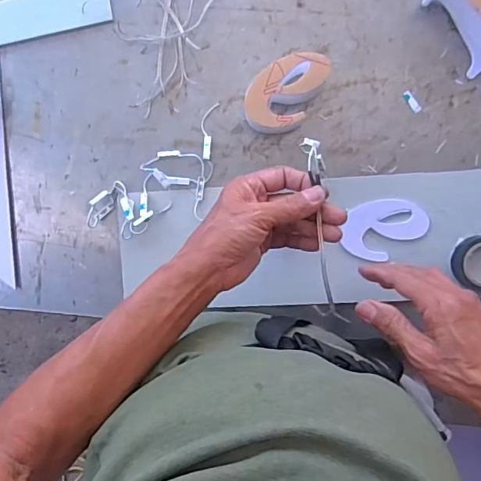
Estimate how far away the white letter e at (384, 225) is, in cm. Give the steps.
Opposite edges: (343, 228), (429, 228)
True size ≈ 9.4 cm
Size in the image = 429 − 343 = 86 px
Focal length ≈ 480 px
Distance = focal length × true size ÷ size in the image = 480 × 9.4 ÷ 86 = 52.5 cm
